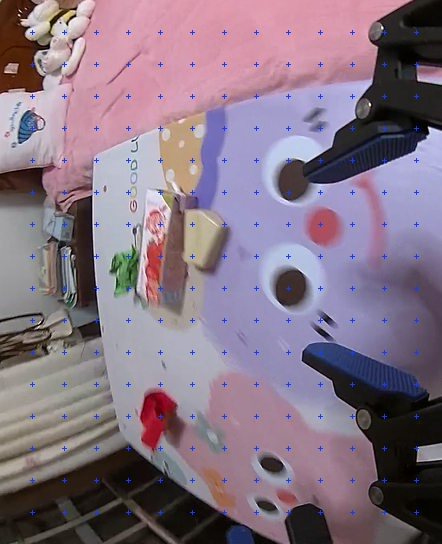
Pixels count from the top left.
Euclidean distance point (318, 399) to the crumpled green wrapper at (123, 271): 0.32 meters
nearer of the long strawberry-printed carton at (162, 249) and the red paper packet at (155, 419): the long strawberry-printed carton
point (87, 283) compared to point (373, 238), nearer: point (373, 238)
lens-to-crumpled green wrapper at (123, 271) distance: 0.41 meters
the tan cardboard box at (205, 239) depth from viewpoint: 0.32 meters
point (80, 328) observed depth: 1.35 meters
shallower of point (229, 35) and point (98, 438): point (229, 35)
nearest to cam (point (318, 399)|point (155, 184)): point (318, 399)
